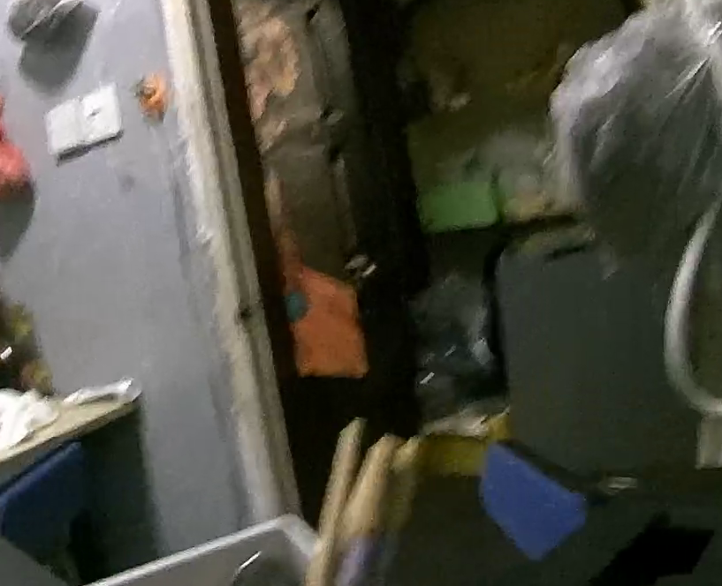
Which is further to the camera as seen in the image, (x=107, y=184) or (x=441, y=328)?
(x=441, y=328)

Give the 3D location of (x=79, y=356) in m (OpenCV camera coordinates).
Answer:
(-0.535, 0.122, 1.172)

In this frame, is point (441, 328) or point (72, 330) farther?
point (441, 328)

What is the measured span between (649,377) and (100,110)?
1.093 m

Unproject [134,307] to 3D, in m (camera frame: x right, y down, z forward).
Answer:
(-0.391, 0.026, 1.097)

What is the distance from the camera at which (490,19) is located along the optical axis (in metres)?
1.991

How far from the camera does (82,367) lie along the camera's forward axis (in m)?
1.174

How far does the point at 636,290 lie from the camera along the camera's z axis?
111.1 centimetres

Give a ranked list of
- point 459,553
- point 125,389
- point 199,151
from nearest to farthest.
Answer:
point 459,553, point 199,151, point 125,389

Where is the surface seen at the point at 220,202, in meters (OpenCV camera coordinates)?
(-0.219, -0.143, 1.012)

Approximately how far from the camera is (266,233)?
110.9cm

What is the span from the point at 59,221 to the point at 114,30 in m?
0.371

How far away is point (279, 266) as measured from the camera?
1.131 m

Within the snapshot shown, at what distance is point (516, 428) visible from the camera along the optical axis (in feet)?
4.203

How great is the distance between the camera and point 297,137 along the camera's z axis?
5.963ft

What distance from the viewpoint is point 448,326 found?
6.395ft

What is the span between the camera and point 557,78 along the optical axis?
1946mm

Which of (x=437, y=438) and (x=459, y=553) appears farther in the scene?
(x=437, y=438)

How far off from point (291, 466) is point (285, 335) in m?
0.230

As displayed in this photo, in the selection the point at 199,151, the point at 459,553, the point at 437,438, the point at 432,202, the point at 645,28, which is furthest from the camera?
the point at 432,202

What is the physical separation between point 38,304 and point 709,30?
47.73 inches

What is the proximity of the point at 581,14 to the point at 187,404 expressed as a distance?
5.428ft

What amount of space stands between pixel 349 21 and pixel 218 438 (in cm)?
120.4
